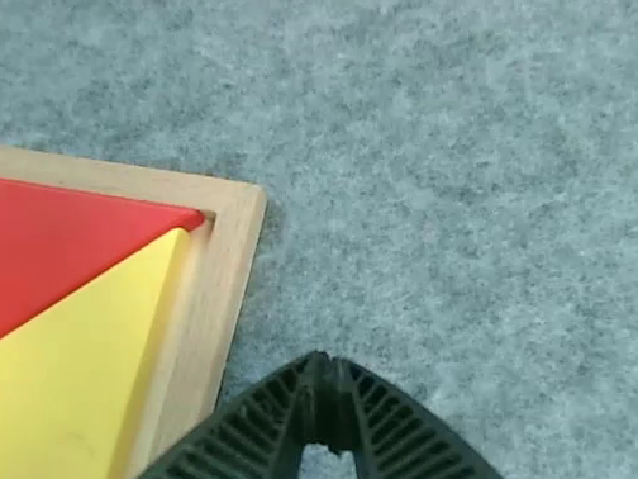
- Give me the range from the camera to the spot at pixel (143, 318). Use centimetres. Reply in plain English.
- From where the picture was taken, the spot at pixel (143, 318) is about 14.8 cm away.
- Give me the range from the camera to the spot at pixel (175, 165). Use centimetres. Reply in plain English.
- From where the picture was taken, the spot at pixel (175, 165) is about 17.0 cm away.
- Give me the range from the camera to the spot at pixel (415, 113). Use centimetres. Reply in plain English.
- From where the picture was taken, the spot at pixel (415, 113) is about 16.4 cm away.
- Give me the range from the camera to the spot at pixel (75, 385). Use centimetres. Reply in plain English.
- From where the picture was taken, the spot at pixel (75, 385) is about 14.5 cm away.
- Give me the range from the camera to the spot at pixel (256, 85). Use centimetres. Reply in plain English.
- From where the picture was taken, the spot at pixel (256, 85) is about 17.4 cm away.
- Give me the range from the camera to the spot at pixel (129, 444). Use centimetres. Reply in plain English.
- From where the picture was taken, the spot at pixel (129, 444) is about 14.0 cm away.
